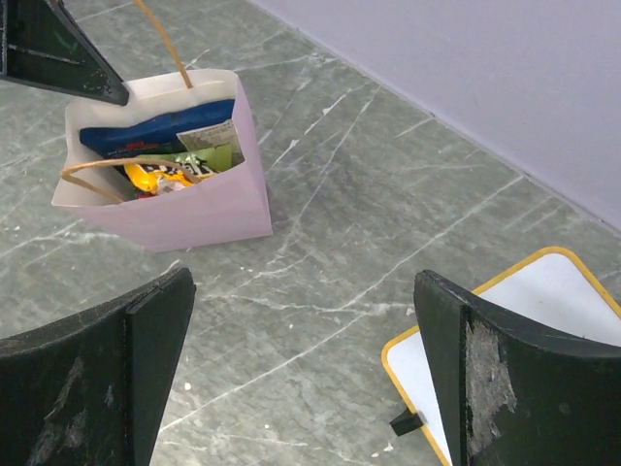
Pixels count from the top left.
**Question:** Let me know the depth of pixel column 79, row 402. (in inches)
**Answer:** 3.2 in

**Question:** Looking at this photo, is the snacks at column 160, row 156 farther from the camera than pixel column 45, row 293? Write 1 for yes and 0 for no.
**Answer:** 0

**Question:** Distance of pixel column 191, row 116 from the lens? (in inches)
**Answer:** 13.2 in

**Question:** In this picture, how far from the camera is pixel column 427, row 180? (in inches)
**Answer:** 20.4 in

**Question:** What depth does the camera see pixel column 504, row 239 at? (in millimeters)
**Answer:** 487 mm

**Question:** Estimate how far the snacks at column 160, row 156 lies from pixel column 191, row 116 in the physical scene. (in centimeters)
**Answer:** 4.8 cm

